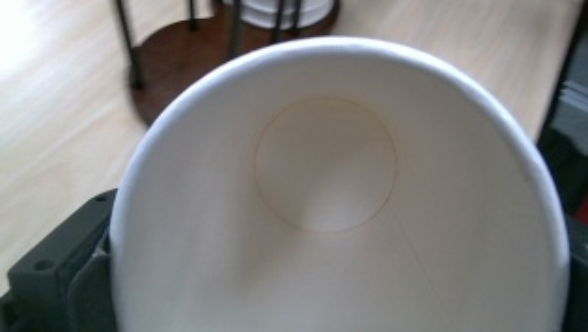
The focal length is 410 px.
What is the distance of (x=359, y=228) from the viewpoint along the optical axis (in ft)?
0.445

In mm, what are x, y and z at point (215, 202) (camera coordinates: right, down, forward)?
(-20, 9, 104)

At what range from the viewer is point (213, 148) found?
0.091m

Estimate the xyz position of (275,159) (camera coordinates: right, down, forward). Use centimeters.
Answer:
(-0.6, -0.2, 13.5)

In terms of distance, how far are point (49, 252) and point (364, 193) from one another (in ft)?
0.319

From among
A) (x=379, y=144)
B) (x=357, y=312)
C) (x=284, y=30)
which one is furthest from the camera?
(x=284, y=30)

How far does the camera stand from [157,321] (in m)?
0.080

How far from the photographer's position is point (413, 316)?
0.306 feet

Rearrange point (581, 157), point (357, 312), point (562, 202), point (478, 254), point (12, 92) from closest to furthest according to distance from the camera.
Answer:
point (478, 254) < point (357, 312) < point (12, 92) < point (562, 202) < point (581, 157)

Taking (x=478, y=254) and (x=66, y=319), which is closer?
(x=66, y=319)

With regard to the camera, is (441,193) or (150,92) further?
(150,92)

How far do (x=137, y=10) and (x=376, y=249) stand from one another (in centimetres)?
27.4

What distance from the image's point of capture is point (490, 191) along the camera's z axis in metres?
0.078

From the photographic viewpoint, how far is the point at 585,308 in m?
0.064

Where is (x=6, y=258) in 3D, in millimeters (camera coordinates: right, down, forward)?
(-153, 49, 202)

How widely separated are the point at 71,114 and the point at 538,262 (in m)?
0.262

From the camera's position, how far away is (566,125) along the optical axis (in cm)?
123.6

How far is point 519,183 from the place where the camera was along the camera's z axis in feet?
0.227

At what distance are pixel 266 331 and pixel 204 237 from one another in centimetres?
2.8

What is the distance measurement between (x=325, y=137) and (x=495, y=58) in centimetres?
27.8

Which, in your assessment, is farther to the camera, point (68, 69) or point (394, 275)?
point (68, 69)

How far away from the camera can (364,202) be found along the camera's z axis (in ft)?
0.451

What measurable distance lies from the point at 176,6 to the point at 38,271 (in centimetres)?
29.5
